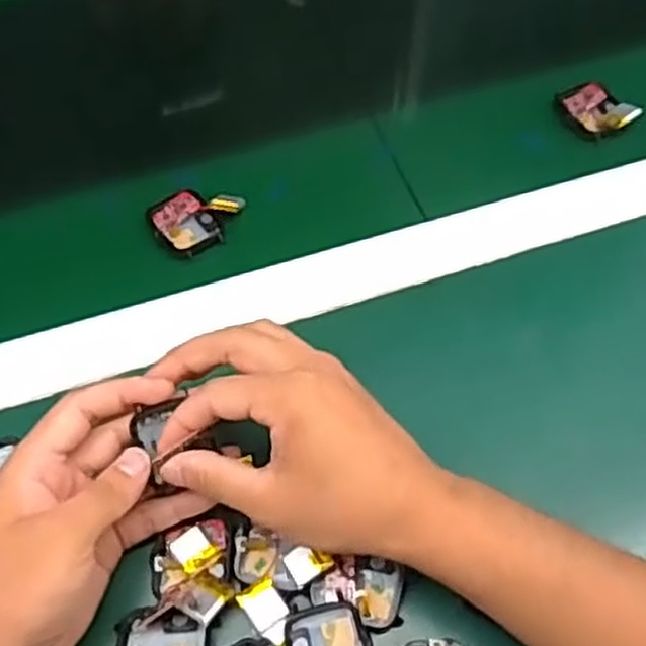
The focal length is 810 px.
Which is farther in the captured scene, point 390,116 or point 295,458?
point 390,116

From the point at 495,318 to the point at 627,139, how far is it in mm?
168

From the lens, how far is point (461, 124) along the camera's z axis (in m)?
0.55

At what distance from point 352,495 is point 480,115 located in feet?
1.02

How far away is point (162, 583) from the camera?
395 mm

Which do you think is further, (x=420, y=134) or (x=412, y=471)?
(x=420, y=134)

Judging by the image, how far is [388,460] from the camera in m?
0.35

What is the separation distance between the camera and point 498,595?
34.2cm

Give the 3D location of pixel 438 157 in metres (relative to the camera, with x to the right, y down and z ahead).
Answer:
(0.077, -0.110, 0.537)

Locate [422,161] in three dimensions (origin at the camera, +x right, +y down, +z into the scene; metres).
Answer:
(0.066, -0.107, 0.537)

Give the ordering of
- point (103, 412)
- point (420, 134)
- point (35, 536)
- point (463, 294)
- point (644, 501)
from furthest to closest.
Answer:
point (420, 134) → point (463, 294) → point (644, 501) → point (103, 412) → point (35, 536)

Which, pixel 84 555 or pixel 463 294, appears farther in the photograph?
pixel 463 294

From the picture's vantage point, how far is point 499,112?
1.804 feet

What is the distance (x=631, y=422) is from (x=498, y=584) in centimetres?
15.2

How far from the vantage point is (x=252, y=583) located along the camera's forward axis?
39.4 centimetres

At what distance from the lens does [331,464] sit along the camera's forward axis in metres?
0.34

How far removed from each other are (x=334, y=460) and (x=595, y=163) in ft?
1.00

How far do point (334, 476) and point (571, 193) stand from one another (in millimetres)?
275

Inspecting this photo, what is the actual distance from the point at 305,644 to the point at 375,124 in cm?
33.9

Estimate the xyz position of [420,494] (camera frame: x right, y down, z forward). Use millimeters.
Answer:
(42, 73, 347)

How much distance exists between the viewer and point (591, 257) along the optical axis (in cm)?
48.8

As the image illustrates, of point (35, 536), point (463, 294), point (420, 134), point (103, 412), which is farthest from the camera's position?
point (420, 134)

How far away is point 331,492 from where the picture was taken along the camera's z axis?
1.131 ft
